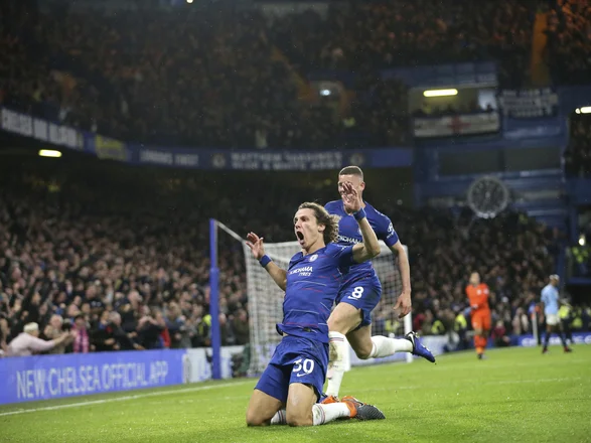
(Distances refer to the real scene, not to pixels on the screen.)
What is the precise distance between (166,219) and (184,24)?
9.36 meters

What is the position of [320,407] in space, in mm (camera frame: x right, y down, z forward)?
(204, 1504, 7741)

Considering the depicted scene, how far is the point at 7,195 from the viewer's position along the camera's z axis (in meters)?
25.6

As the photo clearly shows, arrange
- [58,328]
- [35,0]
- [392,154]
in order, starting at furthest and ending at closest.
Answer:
1. [392,154]
2. [35,0]
3. [58,328]

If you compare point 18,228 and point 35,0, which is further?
point 35,0

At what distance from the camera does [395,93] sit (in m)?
40.9

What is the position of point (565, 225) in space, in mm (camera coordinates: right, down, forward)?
(11721, 153, 41428)

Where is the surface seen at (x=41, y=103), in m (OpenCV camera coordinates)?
(-6.93, -3.23, 26.19)

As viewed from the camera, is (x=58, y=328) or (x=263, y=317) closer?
(x=58, y=328)

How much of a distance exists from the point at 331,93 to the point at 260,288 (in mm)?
20194

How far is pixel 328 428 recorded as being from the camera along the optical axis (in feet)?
24.6

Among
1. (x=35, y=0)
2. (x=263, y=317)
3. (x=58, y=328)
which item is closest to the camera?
(x=58, y=328)

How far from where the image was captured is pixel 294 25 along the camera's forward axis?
41.5 m

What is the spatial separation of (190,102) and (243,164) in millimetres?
3001

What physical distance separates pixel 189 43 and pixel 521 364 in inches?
908

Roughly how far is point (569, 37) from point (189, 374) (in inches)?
1079

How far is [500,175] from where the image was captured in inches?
1670

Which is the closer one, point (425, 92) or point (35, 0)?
point (35, 0)

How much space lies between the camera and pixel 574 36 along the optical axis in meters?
41.6

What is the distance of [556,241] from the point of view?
130ft

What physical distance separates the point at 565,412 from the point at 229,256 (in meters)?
24.8

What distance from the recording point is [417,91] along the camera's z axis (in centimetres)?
4358

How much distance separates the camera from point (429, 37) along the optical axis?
4217 cm
